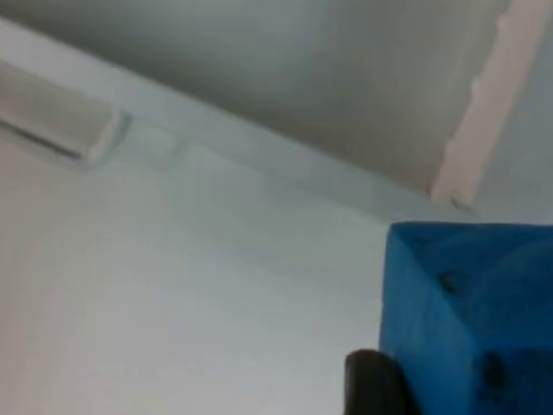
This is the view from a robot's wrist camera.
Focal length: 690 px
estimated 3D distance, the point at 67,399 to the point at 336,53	0.178 metres
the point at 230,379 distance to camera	0.280 metres
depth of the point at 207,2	0.281 metres
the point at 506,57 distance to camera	0.277 metres
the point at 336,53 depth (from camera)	0.279 metres
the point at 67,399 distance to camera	0.281 metres
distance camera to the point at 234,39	0.281 metres
